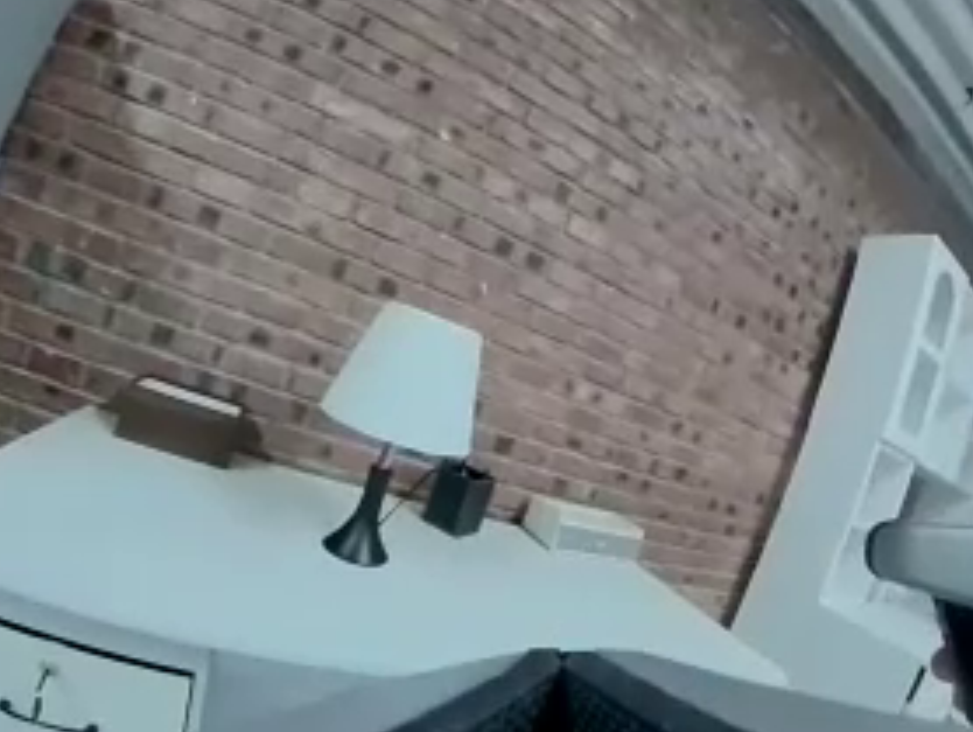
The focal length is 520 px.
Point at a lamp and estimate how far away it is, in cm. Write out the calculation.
Pixel: (400, 390)
Endpoints: (322, 403), (432, 457)
Apparent span = sqrt((432 - 322)^2 + (457 - 403)^2) = 123 px
Real span: about 15.9 cm
Depth = focal length * real span / apparent span = 520 * 15.9 / 123 = 67.2 cm
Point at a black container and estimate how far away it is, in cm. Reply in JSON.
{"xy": [463, 492], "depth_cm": 95.9}
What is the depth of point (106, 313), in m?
0.78
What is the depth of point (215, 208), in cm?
83.8
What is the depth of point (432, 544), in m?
0.88
